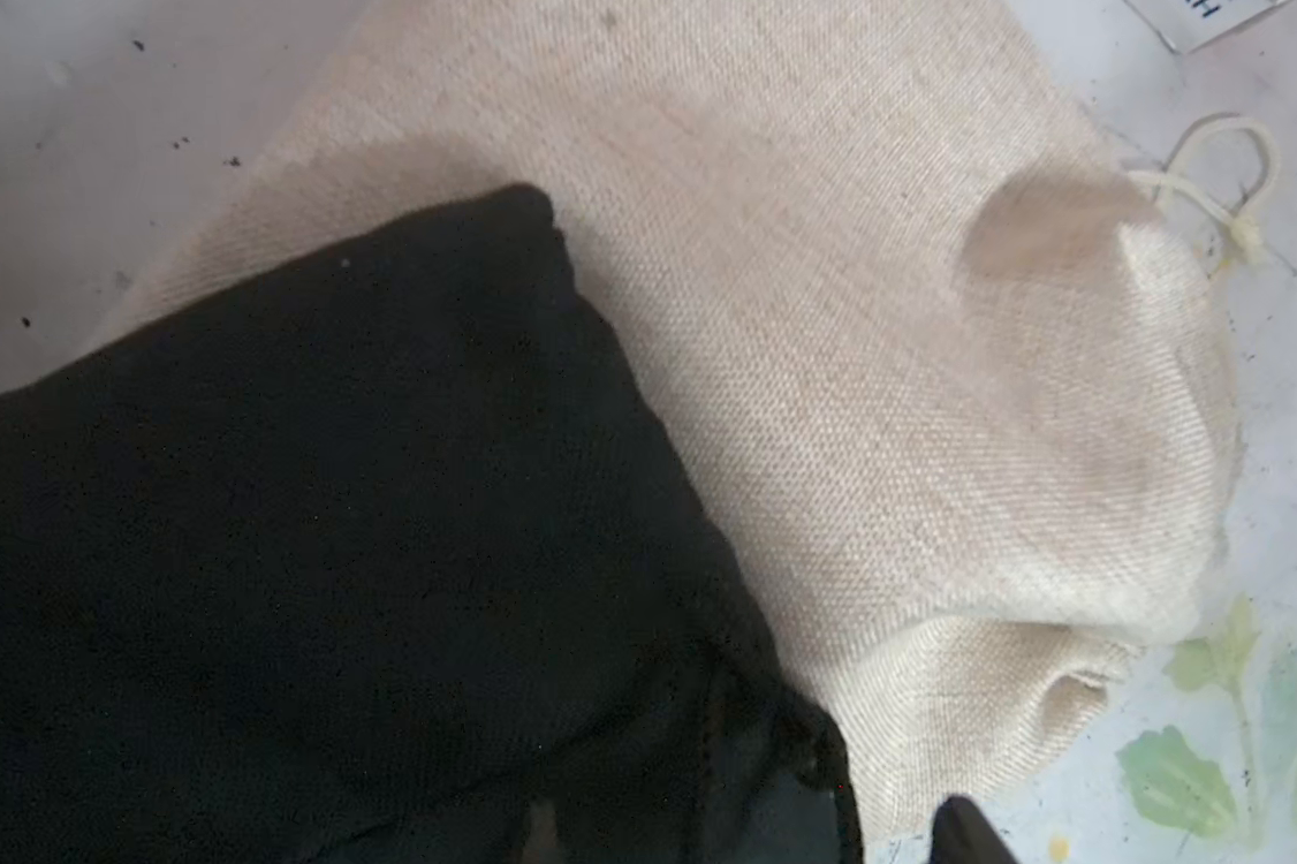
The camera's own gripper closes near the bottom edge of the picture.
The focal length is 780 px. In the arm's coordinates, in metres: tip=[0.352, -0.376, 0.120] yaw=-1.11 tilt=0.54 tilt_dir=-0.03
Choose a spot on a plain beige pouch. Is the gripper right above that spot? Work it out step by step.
Plain beige pouch: pixel (698, 27)
Spot straight below the gripper: (638, 621)
Gap right in the image ≈ 0.002 m
Gap up in the image ≈ 0.114 m
Image right, in the arm's axes = (cos(yaw), sin(yaw)) = (cos(-1.11), sin(-1.11)) = (0.445, -0.896)
Image up, in the arm's axes = (-sin(yaw), cos(yaw)) = (0.896, 0.445)
Move = gap right * image right + gap up * image up = 0.002 * (0.445, -0.896) + 0.114 * (0.896, 0.445) = (0.103, 0.049) m
New position = tip + move = (0.352, -0.376) + (0.103, 0.049) = (0.455, -0.327) m
Length of the move = sqrt(0.103^2 + 0.049^2) = 0.114 m
Lined up (within 0.02 m)? 0.114 >= 0.02, so no
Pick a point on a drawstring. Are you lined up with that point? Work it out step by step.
Drawstring: pixel (1205, 128)
Spot straight below the gripper: (638, 621)
Gap right in the image ≈ 0.188 m
Gap up in the image ≈ 0.139 m
Image right, in the arm's axes = (cos(yaw), sin(yaw)) = (cos(-1.11), sin(-1.11)) = (0.445, -0.896)
Image up, in the arm's axes = (-sin(yaw), cos(yaw)) = (0.896, 0.445)
Move = gap right * image right + gap up * image up = 0.188 * (0.445, -0.896) + 0.139 * (0.896, 0.445) = (0.208, -0.107) m
New position = tip + move = (0.352, -0.376) + (0.208, -0.107) = (0.560, -0.483) m
Length of the move = sqrt(0.208^2 + (-0.107)^2) = 0.234 m
Lined up (within 0.02 m)? 0.234 >= 0.02, so no
